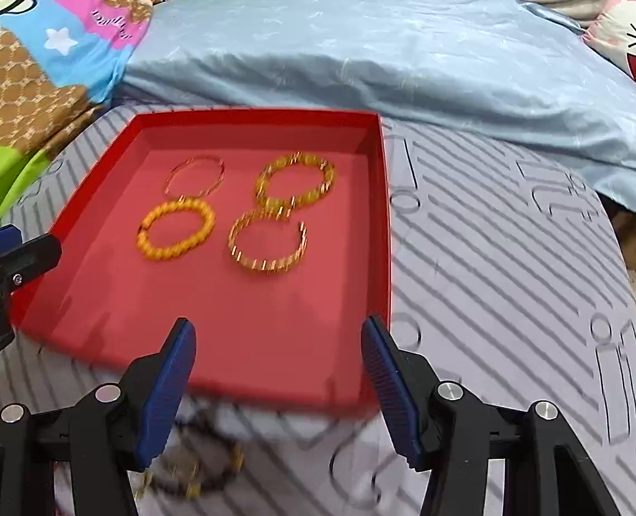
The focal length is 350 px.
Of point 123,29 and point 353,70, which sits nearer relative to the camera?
point 353,70

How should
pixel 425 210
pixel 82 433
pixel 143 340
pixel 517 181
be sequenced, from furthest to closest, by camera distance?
1. pixel 517 181
2. pixel 425 210
3. pixel 143 340
4. pixel 82 433

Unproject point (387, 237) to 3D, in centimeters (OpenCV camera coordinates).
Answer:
(4.0, -1.2, 19.6)

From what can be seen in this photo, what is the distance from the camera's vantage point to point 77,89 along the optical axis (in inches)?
14.35

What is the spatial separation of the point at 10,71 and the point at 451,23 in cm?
76.8

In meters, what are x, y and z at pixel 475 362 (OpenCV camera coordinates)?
(0.103, 0.068, 0.201)

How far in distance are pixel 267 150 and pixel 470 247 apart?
20.4cm

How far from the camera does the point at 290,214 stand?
273mm

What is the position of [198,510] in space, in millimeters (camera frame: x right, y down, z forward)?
(-61, 144, 149)

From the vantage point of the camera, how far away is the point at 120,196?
28.7 cm

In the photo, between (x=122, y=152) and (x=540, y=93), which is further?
(x=540, y=93)

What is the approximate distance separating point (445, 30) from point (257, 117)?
447 millimetres

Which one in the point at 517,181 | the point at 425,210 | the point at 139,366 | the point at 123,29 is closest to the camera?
the point at 139,366

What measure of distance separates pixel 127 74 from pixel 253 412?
0.528m

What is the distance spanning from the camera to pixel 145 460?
0.061 meters

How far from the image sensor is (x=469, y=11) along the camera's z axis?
612 mm

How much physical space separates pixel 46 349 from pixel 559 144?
62.5 cm

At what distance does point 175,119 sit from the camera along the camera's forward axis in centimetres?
29.8

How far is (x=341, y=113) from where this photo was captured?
28.4 cm

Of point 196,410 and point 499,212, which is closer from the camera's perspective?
point 196,410

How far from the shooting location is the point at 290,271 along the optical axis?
0.794ft

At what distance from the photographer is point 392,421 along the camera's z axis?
0.085 meters

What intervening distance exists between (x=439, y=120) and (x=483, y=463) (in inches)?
17.46
